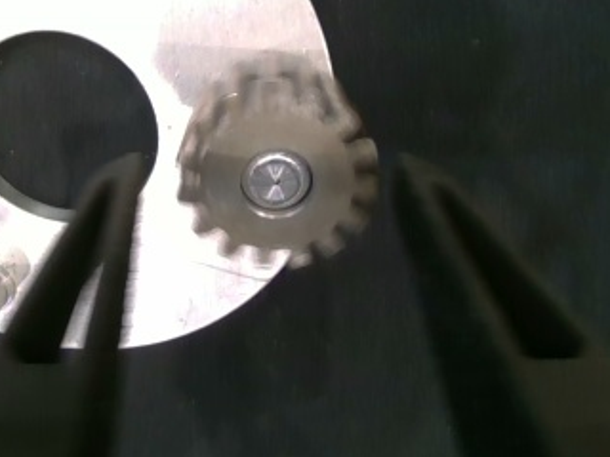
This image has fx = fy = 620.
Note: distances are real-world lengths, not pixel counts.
> Distance, the spot at (113, 246) to the spot at (143, 301)?
about 7.8 cm
> Distance of the spot at (2, 151) from the lens?
about 15.5 cm
> Camera distance of the spot at (113, 246)?
about 9.9 cm
> Need to know if the spot at (283, 19) is further from the camera than the spot at (88, 387). Return a boolean.
true
> How far apart are the spot at (481, 56) and the spot at (283, 19) in real space, point to point?
about 4.9 cm
> Is the spot at (399, 322) less than 37 cm out from the lens? Return a boolean.
true
> Any idea how far the spot at (88, 387) is from the spot at (399, 322)?
about 12.9 cm
> how far away is the spot at (143, 301) from the camera in this shot
about 17.3 cm
